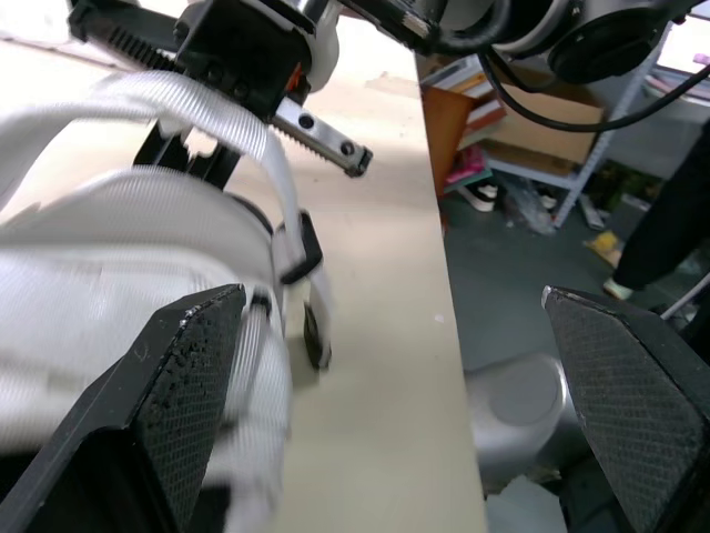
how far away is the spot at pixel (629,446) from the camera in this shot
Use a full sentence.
Measured from the camera, the spot at pixel (629,446) is 7.2 cm away.
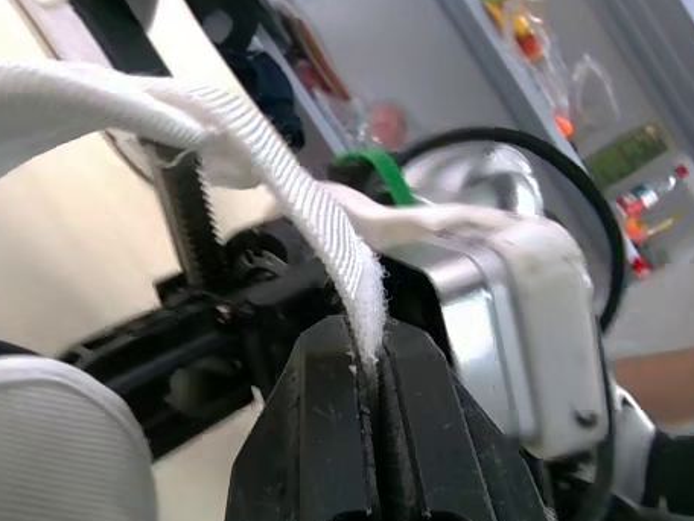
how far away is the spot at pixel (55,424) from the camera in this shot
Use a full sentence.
Measured from the camera, the spot at pixel (55,424) is 10.4 cm away.
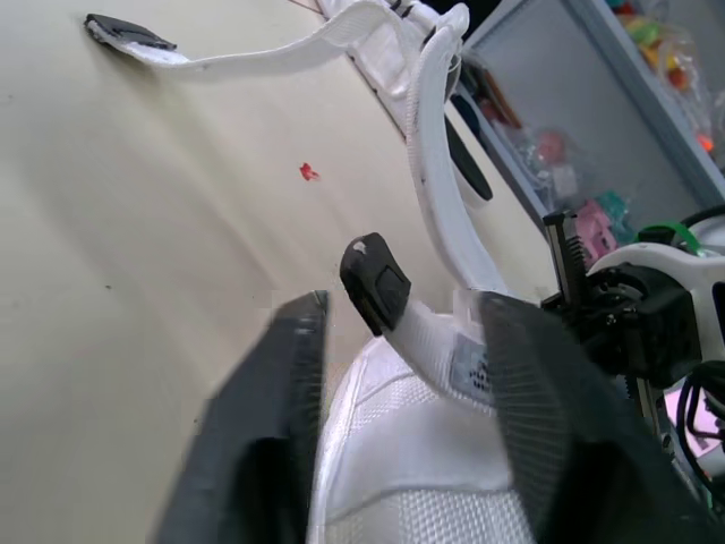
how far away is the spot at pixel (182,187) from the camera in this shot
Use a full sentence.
Measured from the camera, the spot at pixel (182,187) is 14.5 cm away.
